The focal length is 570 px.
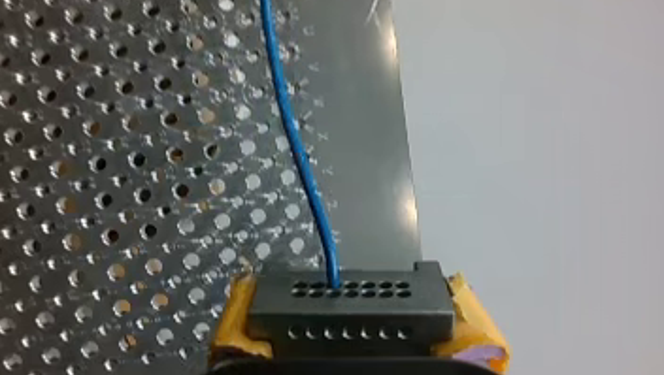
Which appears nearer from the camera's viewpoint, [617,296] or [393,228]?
[393,228]

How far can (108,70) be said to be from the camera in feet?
1.025

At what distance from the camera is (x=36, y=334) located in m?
0.306

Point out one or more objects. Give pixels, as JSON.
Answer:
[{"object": "black connector", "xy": [351, 302]}, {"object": "blue cable", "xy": [300, 146]}]

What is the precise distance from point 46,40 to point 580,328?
1.184 feet

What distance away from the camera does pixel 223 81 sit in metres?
0.319

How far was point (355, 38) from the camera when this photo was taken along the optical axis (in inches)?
12.94

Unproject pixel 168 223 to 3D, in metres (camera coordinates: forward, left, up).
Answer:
(0.315, 0.090, -0.020)

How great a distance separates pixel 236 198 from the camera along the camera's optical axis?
0.320 meters

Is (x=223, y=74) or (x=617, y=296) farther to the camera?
(x=617, y=296)

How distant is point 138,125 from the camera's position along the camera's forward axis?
0.314m

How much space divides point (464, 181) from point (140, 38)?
8.07 inches

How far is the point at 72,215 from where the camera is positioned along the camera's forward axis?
30.8 cm

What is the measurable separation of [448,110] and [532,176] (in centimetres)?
7.0

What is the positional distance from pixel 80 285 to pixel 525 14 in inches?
11.90

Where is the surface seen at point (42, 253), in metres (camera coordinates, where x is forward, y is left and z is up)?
(0.306, 0.155, -0.035)

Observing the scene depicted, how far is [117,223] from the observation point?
31.1cm

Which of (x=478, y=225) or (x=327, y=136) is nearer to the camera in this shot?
(x=327, y=136)
